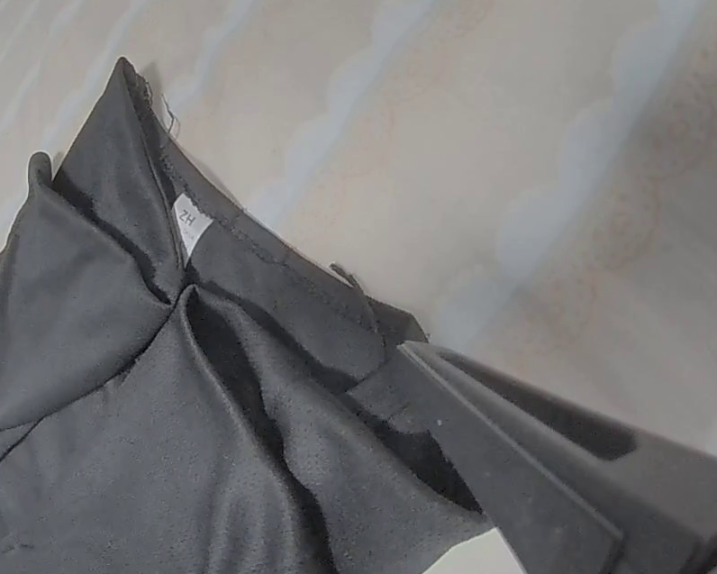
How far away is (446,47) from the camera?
5.76 inches

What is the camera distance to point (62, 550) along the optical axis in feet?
0.58

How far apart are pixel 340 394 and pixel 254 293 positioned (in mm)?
46

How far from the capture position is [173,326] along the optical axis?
16.4cm

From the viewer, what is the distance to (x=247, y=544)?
142 millimetres

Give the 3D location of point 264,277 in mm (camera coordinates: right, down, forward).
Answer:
(-32, -3, 165)

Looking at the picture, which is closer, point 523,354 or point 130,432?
point 523,354

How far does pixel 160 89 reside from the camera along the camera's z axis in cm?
19.6

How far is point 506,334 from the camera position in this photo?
0.451ft

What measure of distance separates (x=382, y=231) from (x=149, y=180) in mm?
102

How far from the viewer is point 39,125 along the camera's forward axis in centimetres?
23.7

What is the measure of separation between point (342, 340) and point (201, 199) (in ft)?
0.25

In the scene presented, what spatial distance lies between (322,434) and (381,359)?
1.07 inches

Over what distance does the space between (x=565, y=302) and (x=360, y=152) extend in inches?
3.02

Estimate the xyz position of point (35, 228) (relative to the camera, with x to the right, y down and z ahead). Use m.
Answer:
(-0.168, -0.022, 0.210)

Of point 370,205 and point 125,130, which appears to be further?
point 125,130

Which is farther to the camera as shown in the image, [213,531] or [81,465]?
[81,465]

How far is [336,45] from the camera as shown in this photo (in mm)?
162

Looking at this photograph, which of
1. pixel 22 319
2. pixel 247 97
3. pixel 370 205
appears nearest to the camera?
pixel 370 205

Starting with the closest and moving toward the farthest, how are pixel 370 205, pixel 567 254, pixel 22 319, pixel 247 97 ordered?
pixel 567 254
pixel 370 205
pixel 247 97
pixel 22 319

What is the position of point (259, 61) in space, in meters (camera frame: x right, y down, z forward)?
(-0.036, -0.091, 0.175)

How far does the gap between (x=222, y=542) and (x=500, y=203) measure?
13.1 cm

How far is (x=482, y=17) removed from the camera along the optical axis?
14.2 cm
